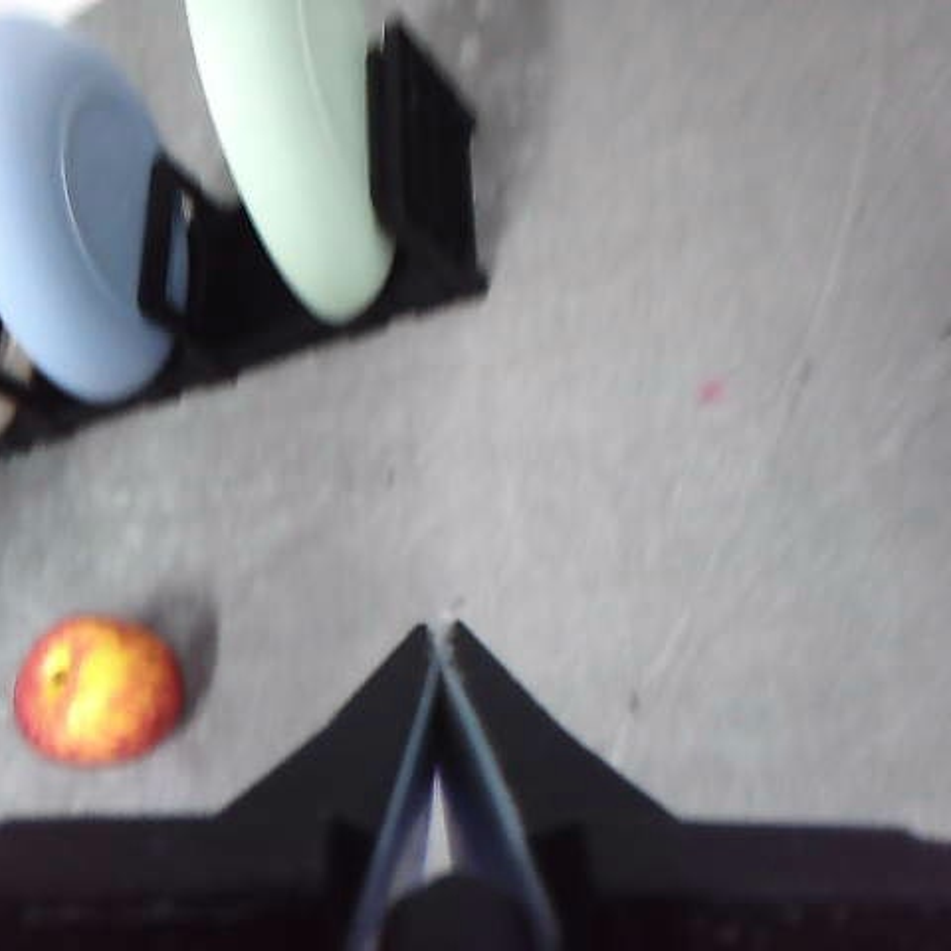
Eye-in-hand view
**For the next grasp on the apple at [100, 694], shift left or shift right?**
left

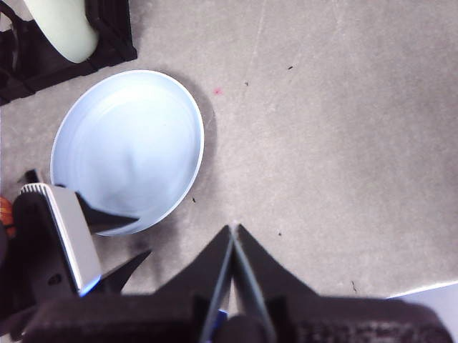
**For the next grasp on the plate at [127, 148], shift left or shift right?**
left

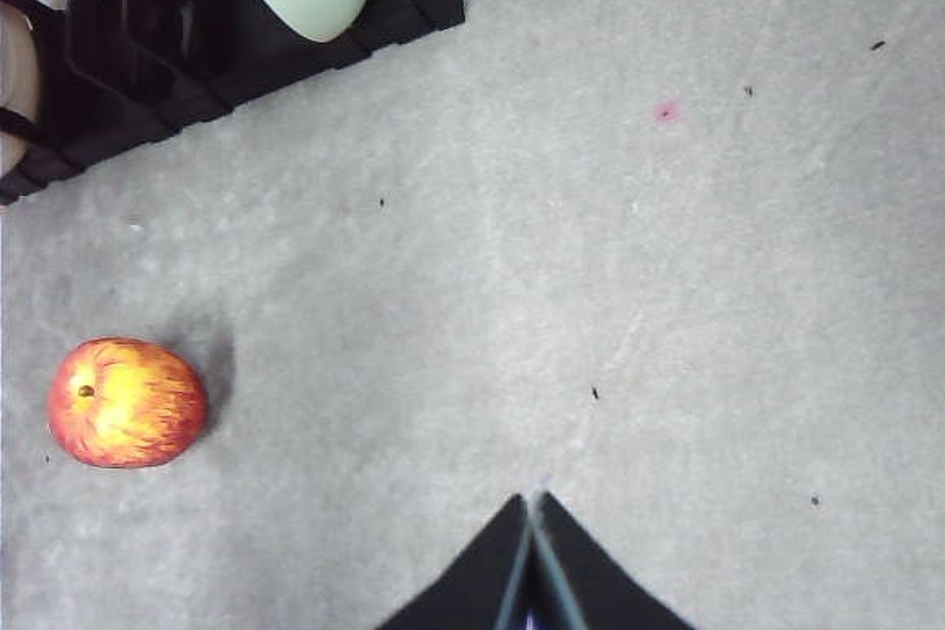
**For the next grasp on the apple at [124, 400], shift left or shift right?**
left

